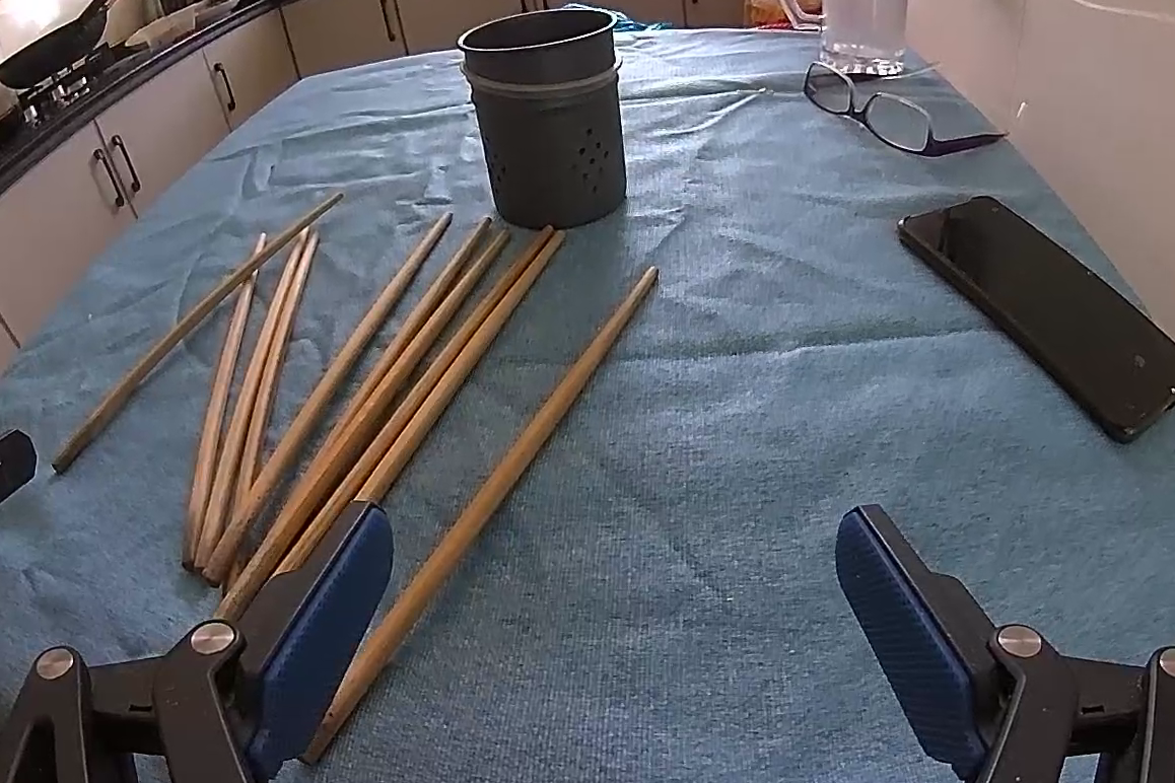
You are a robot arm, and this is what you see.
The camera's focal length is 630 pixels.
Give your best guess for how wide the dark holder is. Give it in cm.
7.1 centimetres
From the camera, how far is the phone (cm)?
22.8 centimetres
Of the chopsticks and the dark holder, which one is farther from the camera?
The dark holder
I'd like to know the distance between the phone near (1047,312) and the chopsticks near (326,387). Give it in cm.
31.2 centimetres
